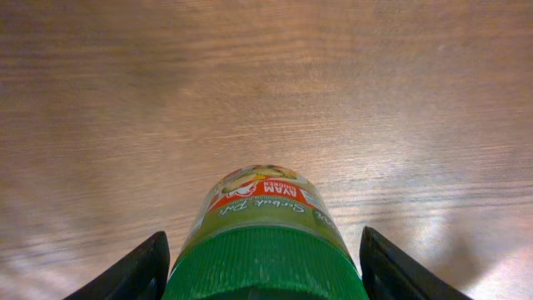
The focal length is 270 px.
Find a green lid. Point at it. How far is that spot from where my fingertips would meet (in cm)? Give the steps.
Where the fingertips would meet: at (264, 246), depth: about 9.5 cm
Green lid: at (271, 258), depth: about 6.6 cm
Forward = object depth - fingertip depth = 6.6 - 9.5 = -2.9 cm
Right of the fingertips: about 0.2 cm
Down from the fingertips: about -0.7 cm
Total distance = sqrt(forward^2 + right^2 + down^2) = sqrt((-2.9)^2 + 0.2^2 + (-0.7)^2) = 3.0 cm
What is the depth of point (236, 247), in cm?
7.0
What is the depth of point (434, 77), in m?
0.249
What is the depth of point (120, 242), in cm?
25.7
